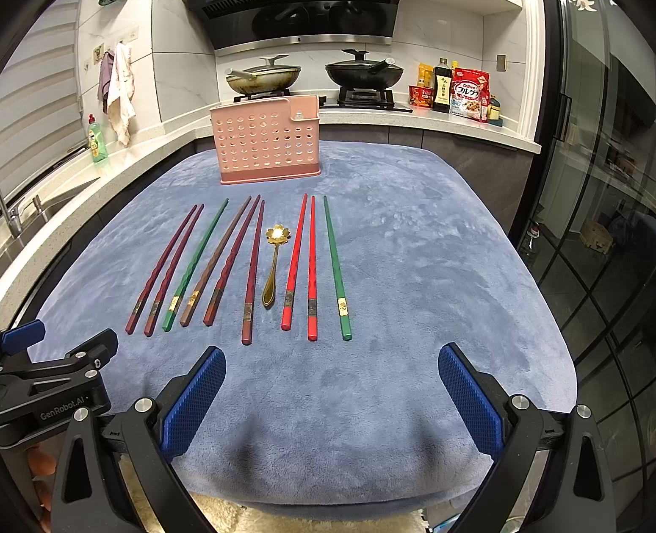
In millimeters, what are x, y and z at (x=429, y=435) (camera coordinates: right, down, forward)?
(67, 112, 139)

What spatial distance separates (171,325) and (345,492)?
7.82 inches

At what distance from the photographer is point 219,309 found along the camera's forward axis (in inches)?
8.83

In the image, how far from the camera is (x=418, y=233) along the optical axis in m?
0.311

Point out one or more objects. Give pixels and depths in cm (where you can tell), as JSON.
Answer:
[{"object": "glass door", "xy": [607, 203]}, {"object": "gold spoon", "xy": [273, 262], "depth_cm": 27.2}]

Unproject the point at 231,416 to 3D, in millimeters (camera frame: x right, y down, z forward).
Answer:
(-68, 103, 152)

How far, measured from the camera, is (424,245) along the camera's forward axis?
0.955 feet

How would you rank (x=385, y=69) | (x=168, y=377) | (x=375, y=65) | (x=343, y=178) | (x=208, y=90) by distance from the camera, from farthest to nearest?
(x=208, y=90)
(x=385, y=69)
(x=375, y=65)
(x=343, y=178)
(x=168, y=377)

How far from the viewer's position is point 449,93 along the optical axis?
0.879m

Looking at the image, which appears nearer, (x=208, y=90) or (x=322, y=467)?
(x=322, y=467)

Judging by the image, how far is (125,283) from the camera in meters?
0.248

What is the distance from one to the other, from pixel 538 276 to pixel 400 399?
142.8cm

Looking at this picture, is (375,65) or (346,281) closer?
(346,281)

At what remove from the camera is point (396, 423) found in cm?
14.9

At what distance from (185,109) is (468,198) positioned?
3.684 ft

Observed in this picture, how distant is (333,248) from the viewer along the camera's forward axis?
28.6 cm

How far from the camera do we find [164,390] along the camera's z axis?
72 mm

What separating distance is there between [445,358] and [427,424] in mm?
81
